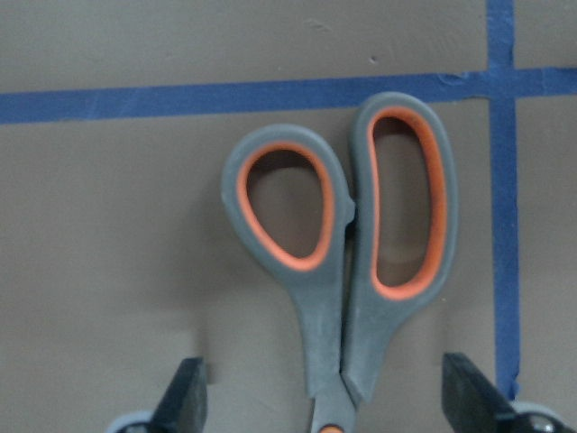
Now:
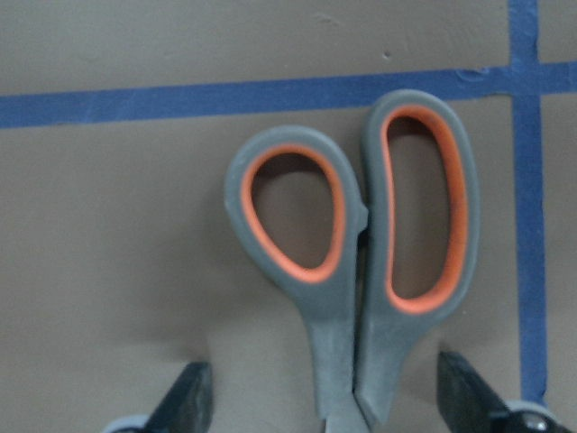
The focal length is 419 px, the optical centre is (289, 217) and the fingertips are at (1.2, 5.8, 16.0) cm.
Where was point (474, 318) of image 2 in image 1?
[452, 305]
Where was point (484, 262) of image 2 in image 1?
[462, 253]
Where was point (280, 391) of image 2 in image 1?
[272, 371]
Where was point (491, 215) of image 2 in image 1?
[469, 209]
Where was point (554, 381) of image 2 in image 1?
[527, 364]
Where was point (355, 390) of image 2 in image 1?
[342, 370]
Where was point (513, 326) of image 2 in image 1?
[489, 312]
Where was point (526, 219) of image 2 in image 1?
[501, 213]
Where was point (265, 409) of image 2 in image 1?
[258, 388]
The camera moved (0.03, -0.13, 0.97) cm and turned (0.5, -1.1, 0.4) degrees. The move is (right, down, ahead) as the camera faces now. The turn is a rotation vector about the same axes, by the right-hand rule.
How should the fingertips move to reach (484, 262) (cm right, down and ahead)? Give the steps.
Match in image 1: (462, 253)
Lens distortion: small
Corrected for the turn = (462, 253) rotated by (-0.5, 1.1, -0.4) degrees = (472, 256)
Disparity in x = 472 − 484 = -12 px
Pixels from centre = 472 − 289 = 183 px
Depth = (focal length × move right − pixels from centre × move ahead) ÷ disparity = (419 × 0.03 − 183 × 0.97) ÷ (-12) = (12.57 − 177.51) ÷ (-12) = -164.94 ÷ (-12) = 13.7 cm
Right of the camera = (x − centre x) × depth ÷ focal length = (484 − 289) × 13.7 ÷ 419 = 6.4 cm
Down from the camera = (y − centre y) × depth ÷ focal length = (262 − 217) × 13.7 ÷ 419 = 1.5 cm
Offset = (right, down, depth) − fingertips = (6.4, 1.5, 13.7) − (1.2, 5.8, 16.0) = (5.2, -4.3, -2.3) cm
Between the fingers? no
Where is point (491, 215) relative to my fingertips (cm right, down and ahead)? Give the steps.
Match in image 1: (469, 209)
Lens distortion: small
Corrected for the turn = (469, 209) rotated by (-0.5, 1.1, -0.4) degrees = (479, 211)
Disparity in x = 479 − 491 = -12 px
Pixels from centre = 479 − 289 = 190 px
Depth = (focal length × move right − pixels from centre × move ahead) ÷ disparity = (419 × 0.03 − 190 × 0.97) ÷ (-12) = (12.57 − 184.3) ÷ (-12) = -171.73 ÷ (-12) = 14.3 cm
Right of the camera = (x − centre x) × depth ÷ focal length = (491 − 289) × 14.3 ÷ 419 = 6.9 cm
Down from the camera = (y − centre y) × depth ÷ focal length = (215 − 217) × 14.3 ÷ 419 = -0.1 cm
Offset = (right, down, depth) − fingertips = (6.9, -0.1, 14.3) − (1.2, 5.8, 16.0) = (5.7, -5.9, -1.7) cm
Between the fingers? no
